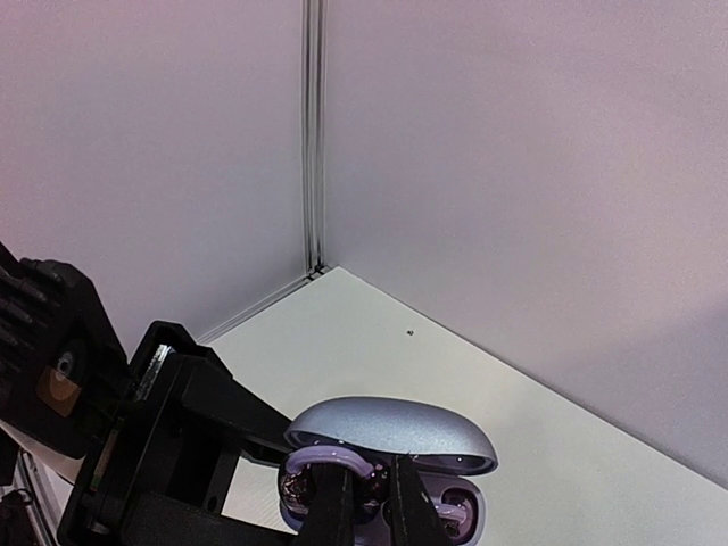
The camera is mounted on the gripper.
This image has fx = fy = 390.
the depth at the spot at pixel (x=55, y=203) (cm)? 39.4 centimeters from the camera.
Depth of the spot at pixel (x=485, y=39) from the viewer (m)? Around 0.430 meters.
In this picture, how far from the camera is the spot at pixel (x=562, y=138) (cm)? The camera is 42.5 centimeters from the spot at pixel (x=562, y=138).
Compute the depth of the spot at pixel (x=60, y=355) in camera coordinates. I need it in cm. Somewhere near 6.3 centimeters.
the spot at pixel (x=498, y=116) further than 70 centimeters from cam No
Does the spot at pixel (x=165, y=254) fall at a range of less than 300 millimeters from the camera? No
